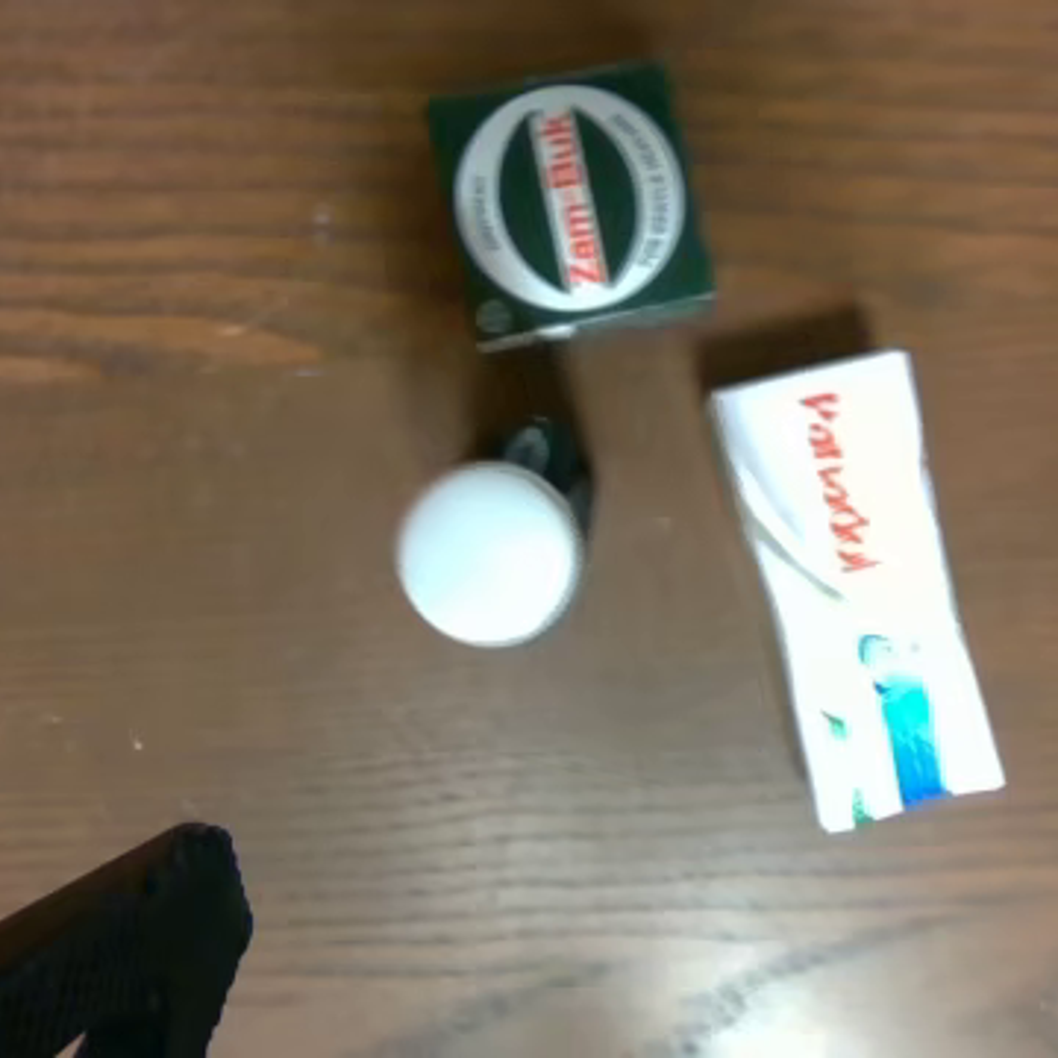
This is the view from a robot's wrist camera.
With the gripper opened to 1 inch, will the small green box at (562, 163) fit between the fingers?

No.

